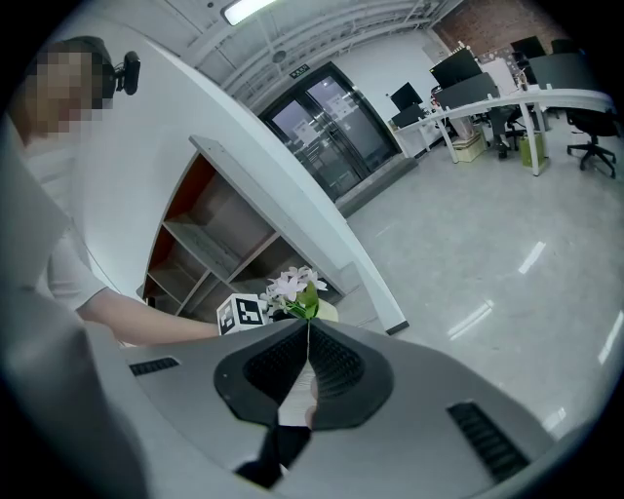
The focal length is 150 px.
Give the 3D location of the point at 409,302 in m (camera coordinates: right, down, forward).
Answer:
(0.719, 0.410, 0.927)

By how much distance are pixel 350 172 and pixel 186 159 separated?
307.5cm

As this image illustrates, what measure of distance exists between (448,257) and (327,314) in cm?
118.5

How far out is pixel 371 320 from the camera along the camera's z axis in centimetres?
31.9

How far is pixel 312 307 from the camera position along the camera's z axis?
1.126ft

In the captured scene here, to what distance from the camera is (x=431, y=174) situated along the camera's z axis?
1789 mm

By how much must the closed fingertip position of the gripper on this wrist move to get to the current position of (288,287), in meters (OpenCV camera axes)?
(-0.049, 0.044, 0.231)

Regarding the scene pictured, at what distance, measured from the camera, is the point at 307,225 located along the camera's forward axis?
0.487 meters

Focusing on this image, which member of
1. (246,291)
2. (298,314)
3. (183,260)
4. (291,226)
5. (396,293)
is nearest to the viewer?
(298,314)

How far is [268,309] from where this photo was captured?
29.7 centimetres

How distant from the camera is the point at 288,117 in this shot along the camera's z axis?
2366 millimetres

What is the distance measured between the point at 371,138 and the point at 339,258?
322.2 centimetres

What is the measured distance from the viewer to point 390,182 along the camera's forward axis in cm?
255.3

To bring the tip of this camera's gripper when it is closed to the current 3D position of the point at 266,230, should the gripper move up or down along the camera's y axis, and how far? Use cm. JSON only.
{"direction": "up", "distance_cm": 10.9}

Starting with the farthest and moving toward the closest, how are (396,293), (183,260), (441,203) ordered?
(441,203), (396,293), (183,260)

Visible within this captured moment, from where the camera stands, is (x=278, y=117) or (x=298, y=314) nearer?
(x=298, y=314)

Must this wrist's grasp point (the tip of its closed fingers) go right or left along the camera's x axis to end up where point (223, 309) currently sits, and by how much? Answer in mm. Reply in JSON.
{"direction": "left", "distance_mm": 162}

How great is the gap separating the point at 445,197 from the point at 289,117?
303.3cm

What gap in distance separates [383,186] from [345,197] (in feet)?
2.647

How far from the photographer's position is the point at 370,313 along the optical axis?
0.337 metres

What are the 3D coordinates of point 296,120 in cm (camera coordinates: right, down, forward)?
(-30.3, -253.2, 240.1)

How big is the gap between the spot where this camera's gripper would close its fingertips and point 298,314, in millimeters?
255

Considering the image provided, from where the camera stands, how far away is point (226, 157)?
0.332 meters

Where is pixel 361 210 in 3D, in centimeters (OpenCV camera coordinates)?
(91.6, -68.7, 262.1)

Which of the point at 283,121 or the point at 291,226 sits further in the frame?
the point at 283,121

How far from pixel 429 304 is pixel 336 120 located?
332.9 cm

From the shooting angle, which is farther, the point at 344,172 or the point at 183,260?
the point at 344,172
